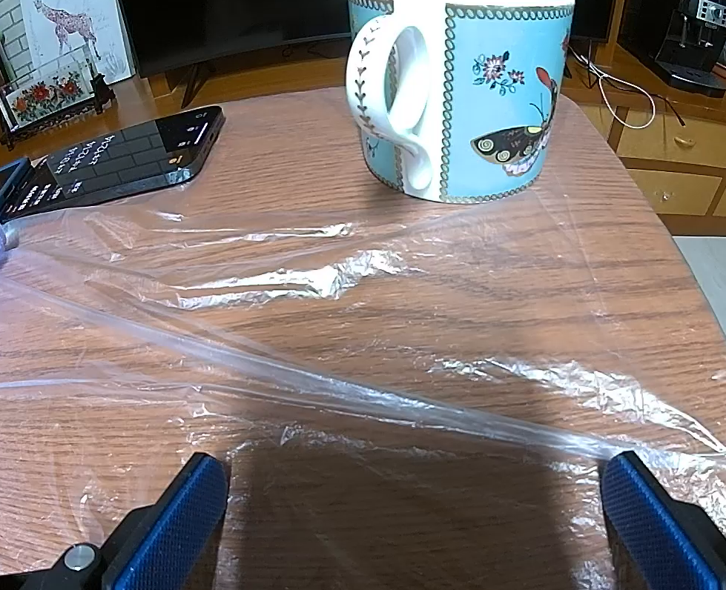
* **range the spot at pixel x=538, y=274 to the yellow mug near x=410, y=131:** not found
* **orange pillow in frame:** 0
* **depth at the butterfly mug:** 5.3 inches
